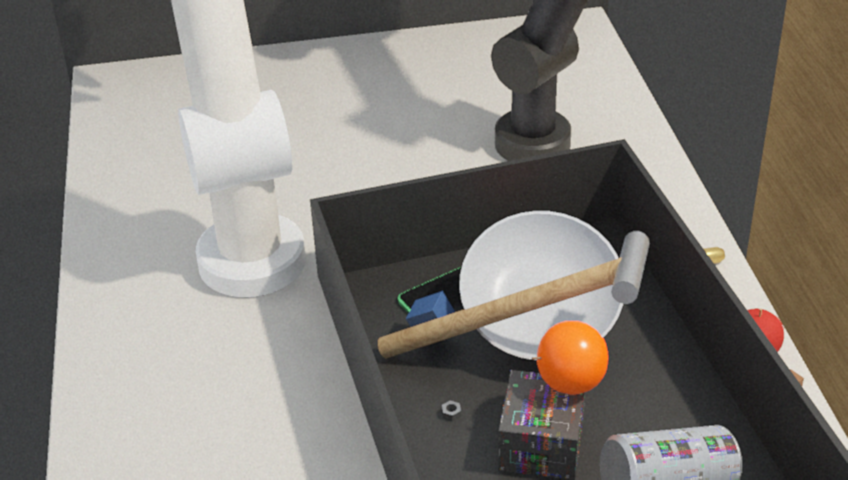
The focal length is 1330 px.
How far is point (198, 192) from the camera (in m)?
1.531
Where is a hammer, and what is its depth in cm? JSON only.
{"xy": [531, 299], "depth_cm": 142.5}
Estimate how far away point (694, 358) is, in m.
1.508
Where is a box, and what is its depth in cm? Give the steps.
Position in the image: (539, 428)
Edge pixels: (501, 419), (581, 430)
Size in the image = √((581 − 501)² + (430 − 419)²) = 81 px
True size ≈ 8.2 cm
Depth = focal length × true size ÷ size in the image = 1330 × 8.2 ÷ 81 = 134.6 cm
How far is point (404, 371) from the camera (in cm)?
150.6
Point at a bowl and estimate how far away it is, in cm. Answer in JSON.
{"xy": [531, 263], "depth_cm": 155.2}
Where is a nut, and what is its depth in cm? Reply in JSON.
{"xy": [453, 407], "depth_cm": 145.3}
